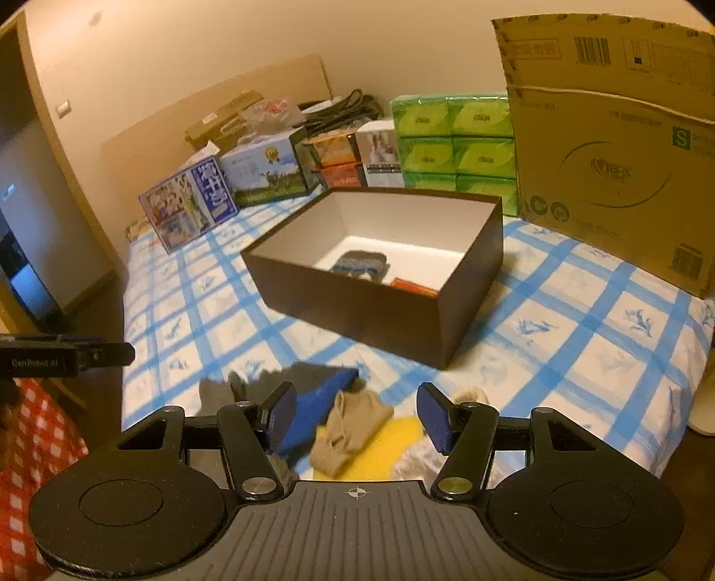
Q: Give me the depth of pixel [611, 258].
A: 431 mm
Q: Please determine how far apart pixel [377, 136] and pixel [271, 244] are.
A: 390 mm
Q: Guess how far pixel [377, 136] is from the lens.
A: 715 mm
